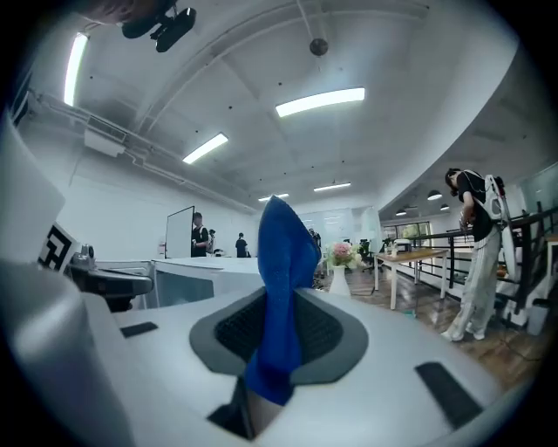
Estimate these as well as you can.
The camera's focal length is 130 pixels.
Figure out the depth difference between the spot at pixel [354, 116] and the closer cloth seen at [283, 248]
2.21 m more distance.
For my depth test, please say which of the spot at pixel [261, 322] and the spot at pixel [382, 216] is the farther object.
The spot at pixel [382, 216] is deeper.
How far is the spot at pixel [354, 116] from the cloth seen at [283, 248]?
It comes to 3.72 m.
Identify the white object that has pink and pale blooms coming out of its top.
It is a white vase holding flowers.
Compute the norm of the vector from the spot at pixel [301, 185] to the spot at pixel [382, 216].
approx 3.64 m
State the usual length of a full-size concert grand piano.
A full-size concert grand piano is usually about 2.7 metres long.
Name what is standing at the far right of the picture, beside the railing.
It is a person in a dark top and light trousers, wearing a white device on their back.
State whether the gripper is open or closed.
Closed, holding something blue.
